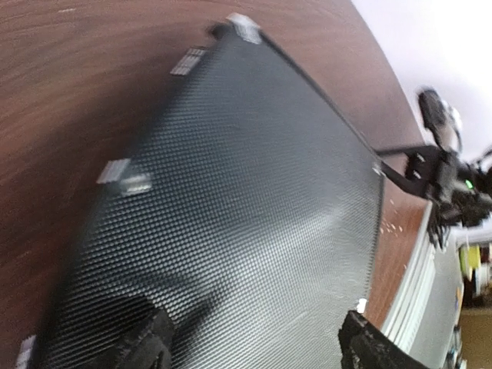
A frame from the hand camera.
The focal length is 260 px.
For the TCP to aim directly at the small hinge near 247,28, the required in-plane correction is 6 mm left and 126 mm up.
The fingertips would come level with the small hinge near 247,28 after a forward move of 127 mm.
